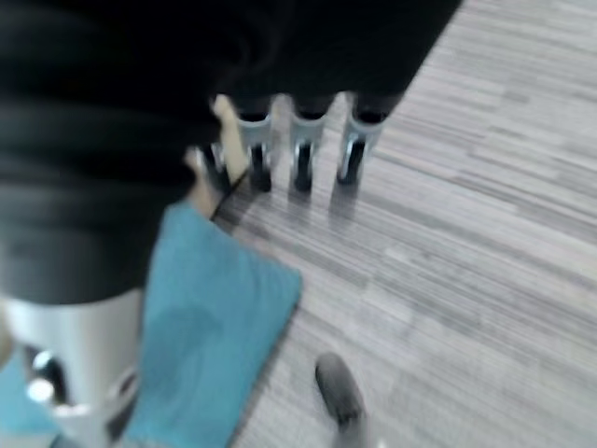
Compute the depth of the spot at pixel (366, 178) in camera coordinates. [cm]

About 75.7 centimetres.

Need depth of the spot at pixel (458, 375) from the camera. [cm]

About 55.5 centimetres.

Where along the depth axis is the spot at pixel (484, 204), counting from the camera? [cm]

About 69.1 centimetres.

The spot at pixel (389, 176) is it farther from camera than the spot at pixel (321, 387)?

Yes.

Can you measure the spot at pixel (389, 176) to the spot at pixel (484, 204)? [cm]

About 22.3 centimetres.

How far does the camera sit from the spot at pixel (477, 203)? [cm]

About 69.6 centimetres.

